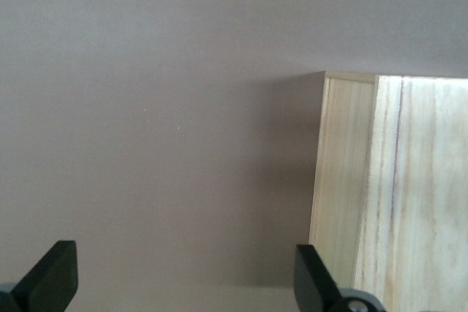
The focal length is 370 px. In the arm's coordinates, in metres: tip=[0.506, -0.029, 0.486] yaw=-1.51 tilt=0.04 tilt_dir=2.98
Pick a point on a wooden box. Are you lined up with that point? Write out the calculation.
Wooden box: at (412, 216)
Where the gripper would land: (206, 126)
Gap right in the image ≈ 0.258 m
Gap up in the image ≈ -0.091 m
Image right, in the arm's axes = (cos(yaw), sin(yaw)) = (cos(-1.51), sin(-1.51)) = (0.061, -0.998)
Image up, in the arm's axes = (-sin(yaw), cos(yaw)) = (0.998, 0.061)
Move = gap right · image right + gap up · image up = 0.258 · (0.061, -0.998) + (-0.091) · (0.998, 0.061) = (-0.075, -0.263) m
New position = tip + move = (0.506, -0.029) + (-0.075, -0.263) = (0.431, -0.292) m
Distance to move = √((-0.075)² + (-0.263)²) = 0.273 m
Lined up (within 0.02 m)? 0.273 ≥ 0.02, so no
